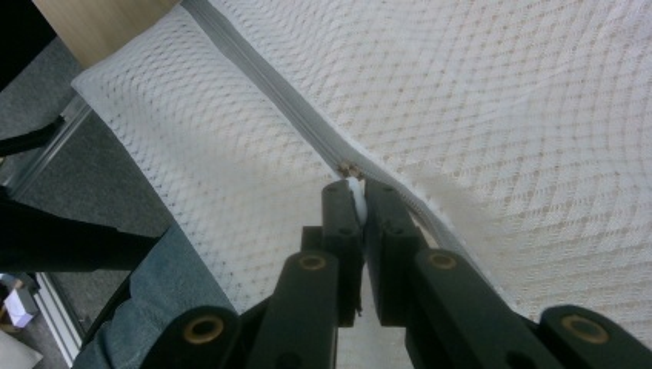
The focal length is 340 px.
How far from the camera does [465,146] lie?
0.517ft

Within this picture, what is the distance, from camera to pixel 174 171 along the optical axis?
18.8cm

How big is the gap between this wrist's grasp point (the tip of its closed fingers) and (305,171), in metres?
0.066

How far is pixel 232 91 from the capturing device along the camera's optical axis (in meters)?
0.193

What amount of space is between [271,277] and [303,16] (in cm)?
14.6

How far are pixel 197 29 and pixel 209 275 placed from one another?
15.9cm

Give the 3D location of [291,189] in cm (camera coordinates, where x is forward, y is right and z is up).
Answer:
(17.5, -1.8, -0.3)

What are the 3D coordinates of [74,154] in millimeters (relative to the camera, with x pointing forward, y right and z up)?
(1089, -824, 98)

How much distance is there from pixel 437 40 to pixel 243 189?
12.7 centimetres

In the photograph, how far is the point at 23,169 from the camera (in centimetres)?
112.7

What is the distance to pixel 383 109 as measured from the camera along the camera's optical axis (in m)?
0.172

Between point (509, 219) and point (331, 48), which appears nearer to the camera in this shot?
point (509, 219)

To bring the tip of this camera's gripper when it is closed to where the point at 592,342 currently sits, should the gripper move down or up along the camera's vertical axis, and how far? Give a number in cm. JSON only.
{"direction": "down", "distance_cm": 1.8}

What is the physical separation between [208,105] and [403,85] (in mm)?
108

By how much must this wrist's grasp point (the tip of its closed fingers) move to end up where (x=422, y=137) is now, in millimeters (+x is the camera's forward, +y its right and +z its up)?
(52, 39, 30)

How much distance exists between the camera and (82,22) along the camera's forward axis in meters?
0.245

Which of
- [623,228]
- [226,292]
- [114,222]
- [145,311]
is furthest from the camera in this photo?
[114,222]

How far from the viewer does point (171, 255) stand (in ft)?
0.783

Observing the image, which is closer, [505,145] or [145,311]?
[505,145]

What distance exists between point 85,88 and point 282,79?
4.73 inches

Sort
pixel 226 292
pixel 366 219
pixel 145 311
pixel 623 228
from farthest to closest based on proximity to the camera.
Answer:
pixel 145 311 → pixel 226 292 → pixel 623 228 → pixel 366 219

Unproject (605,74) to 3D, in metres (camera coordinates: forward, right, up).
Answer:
(0.146, 0.123, 0.048)

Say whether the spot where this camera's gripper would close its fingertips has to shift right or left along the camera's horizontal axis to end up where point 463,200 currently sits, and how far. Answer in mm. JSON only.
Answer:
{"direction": "right", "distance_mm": 55}

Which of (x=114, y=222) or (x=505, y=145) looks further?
(x=114, y=222)

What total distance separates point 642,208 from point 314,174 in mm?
140

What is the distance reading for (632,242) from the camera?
0.133 meters

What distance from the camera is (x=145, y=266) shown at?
10.17 inches
